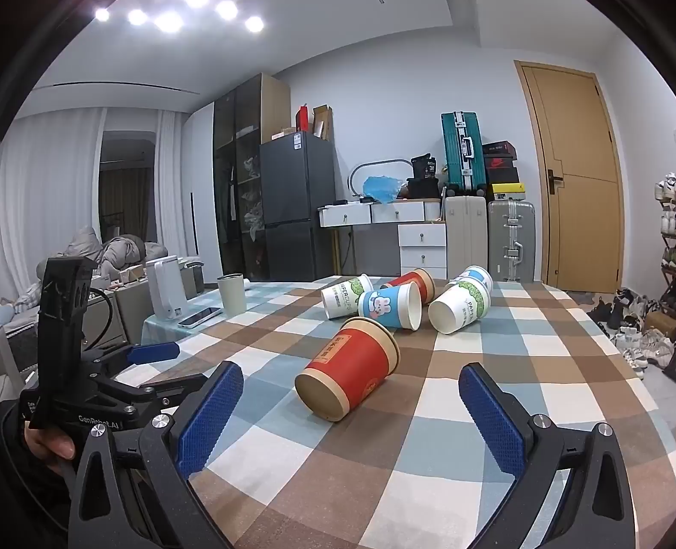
What distance separates pixel (x=350, y=369) from the camera?
Answer: approximately 0.20m
What distance separates pixel (x=166, y=396) from the camera?
Answer: approximately 0.12m
What distance separates pixel (x=374, y=112) from the camera?
Answer: approximately 2.23m
What distance separates pixel (x=271, y=100) from the camera?
Answer: approximately 2.37m
What distance separates pixel (x=397, y=187) from the camera?
Answer: approximately 1.96m
What distance separates pixel (x=303, y=205) from the camera?
Answer: approximately 2.23m
What is the direct line distance between pixel (x=350, y=369) and pixel (x=374, y=112)?
Answer: approximately 2.66m
